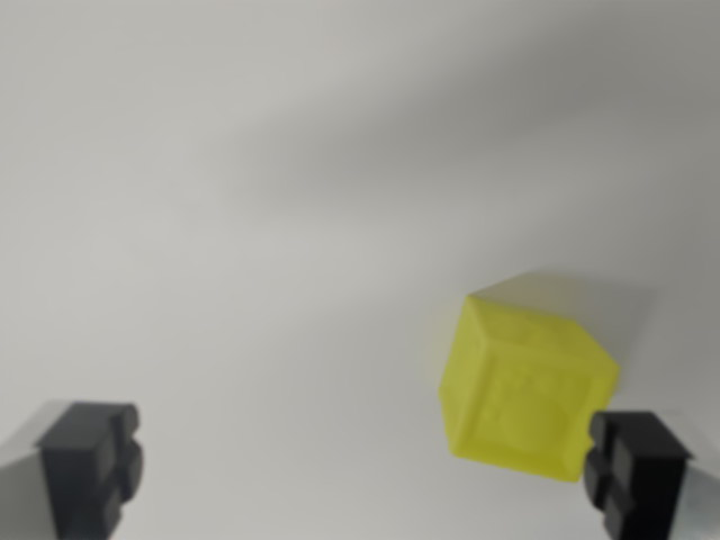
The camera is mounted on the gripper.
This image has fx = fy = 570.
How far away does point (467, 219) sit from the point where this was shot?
0.262m

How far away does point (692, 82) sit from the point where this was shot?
0.243m

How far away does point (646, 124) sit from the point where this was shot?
0.249m

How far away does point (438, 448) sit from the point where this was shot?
0.296m

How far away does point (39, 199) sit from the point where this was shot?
0.264m

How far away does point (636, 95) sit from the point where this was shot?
0.245m

